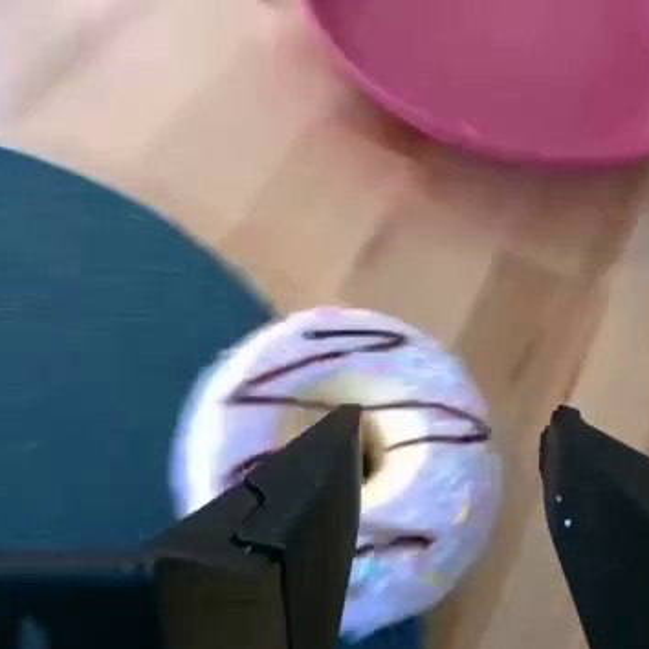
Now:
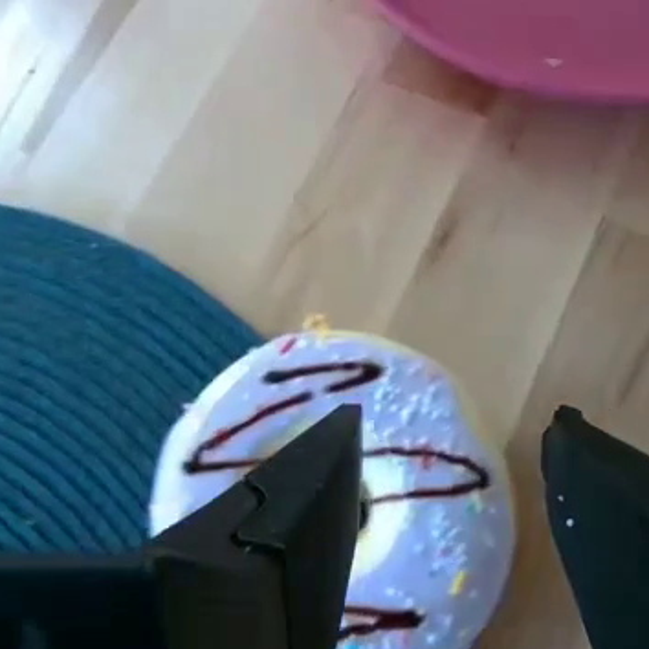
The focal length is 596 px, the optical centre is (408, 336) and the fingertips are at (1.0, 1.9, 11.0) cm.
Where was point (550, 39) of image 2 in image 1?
[469, 103]
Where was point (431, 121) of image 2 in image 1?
[369, 157]
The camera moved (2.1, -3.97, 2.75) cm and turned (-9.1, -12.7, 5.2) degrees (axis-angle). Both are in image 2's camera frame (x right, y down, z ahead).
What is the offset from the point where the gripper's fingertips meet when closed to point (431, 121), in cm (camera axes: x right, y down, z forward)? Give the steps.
Match in image 1: (369, 157)
Lens distortion: small
Without the rotation = (369, 157) rotated by (9.1, 12.7, -5.2) degrees = (482, 44)
Shift in y = 44 - 121 = -77 px
Pixels from centre = 44 - 336 = -292 px
Depth = (focal length · move down - pixels from centre · move ahead) / shift = (596 · (-3.97) - (-292) · 2.75) / (-77) = (-2366.12 - (-803)) / (-77) = -1563.12 / (-77) = 20.3 cm
Right of the camera = (x - centre x) · depth / focal length = (431 - 408) · 20.3 / 596 = 0.8 cm
Down from the camera = (y - centre y) · depth / focal length = (121 - 336) · 20.3 / 596 = -7.3 cm
From the fingertips = (right, down, depth) - fingertips = (0.8, -7.3, 20.3) - (1.0, 1.9, 11.0) = (-0.2, -9.2, 9.3) cm
Between the fingers? no
